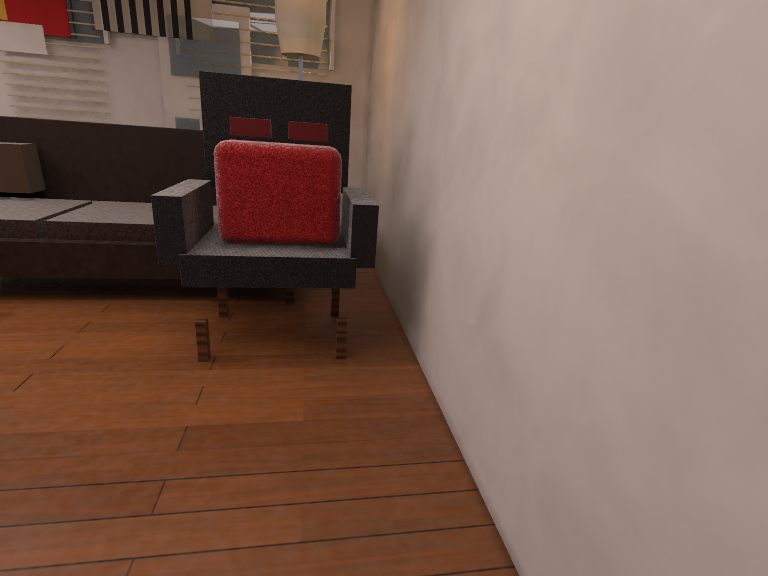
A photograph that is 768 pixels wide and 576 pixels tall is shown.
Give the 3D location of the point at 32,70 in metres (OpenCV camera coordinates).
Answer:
(-3.041, -1.882, 3.720)

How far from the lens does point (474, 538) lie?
130.0 centimetres

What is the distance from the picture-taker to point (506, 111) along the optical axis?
130.3 cm

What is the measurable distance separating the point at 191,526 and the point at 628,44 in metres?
1.619

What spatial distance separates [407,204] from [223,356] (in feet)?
4.390

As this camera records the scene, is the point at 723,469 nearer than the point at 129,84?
Yes

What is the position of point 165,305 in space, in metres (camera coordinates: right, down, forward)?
(-1.393, 0.112, 2.741)

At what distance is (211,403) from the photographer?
182.7 cm

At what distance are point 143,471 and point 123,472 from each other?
6.2 centimetres

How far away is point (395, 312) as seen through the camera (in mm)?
2892

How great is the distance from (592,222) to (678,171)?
0.716 ft

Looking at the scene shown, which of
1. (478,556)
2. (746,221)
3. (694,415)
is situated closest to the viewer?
(746,221)

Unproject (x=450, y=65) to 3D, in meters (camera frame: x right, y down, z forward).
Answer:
(0.282, -0.942, 1.821)

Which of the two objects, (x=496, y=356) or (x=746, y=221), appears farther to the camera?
(x=496, y=356)

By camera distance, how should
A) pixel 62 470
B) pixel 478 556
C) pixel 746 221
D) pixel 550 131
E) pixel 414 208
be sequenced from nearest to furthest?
pixel 746 221 → pixel 550 131 → pixel 478 556 → pixel 62 470 → pixel 414 208

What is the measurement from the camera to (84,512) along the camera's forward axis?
1289 millimetres

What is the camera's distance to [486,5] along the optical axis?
1457 millimetres

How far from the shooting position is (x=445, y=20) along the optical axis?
1.893 m

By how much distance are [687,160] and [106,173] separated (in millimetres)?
3604

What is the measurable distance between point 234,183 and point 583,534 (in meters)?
1.811

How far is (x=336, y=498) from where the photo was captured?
4.606 feet

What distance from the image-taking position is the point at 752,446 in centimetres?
57.7

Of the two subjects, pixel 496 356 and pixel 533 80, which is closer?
pixel 533 80
